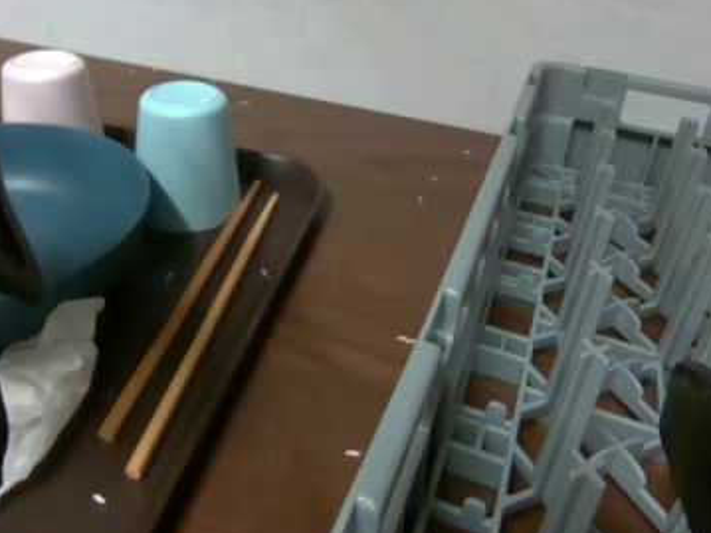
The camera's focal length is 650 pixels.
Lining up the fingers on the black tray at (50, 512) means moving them 5 inches to the left and 6 inches down.
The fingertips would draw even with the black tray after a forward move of 4 inches.
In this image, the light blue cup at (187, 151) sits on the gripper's left.
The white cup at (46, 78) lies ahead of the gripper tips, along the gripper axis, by 14 inches.
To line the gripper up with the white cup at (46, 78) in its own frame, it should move 8 inches to the left and 2 inches down.
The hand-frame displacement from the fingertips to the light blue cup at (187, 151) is 4 inches to the left, 3 inches down and 12 inches forward.
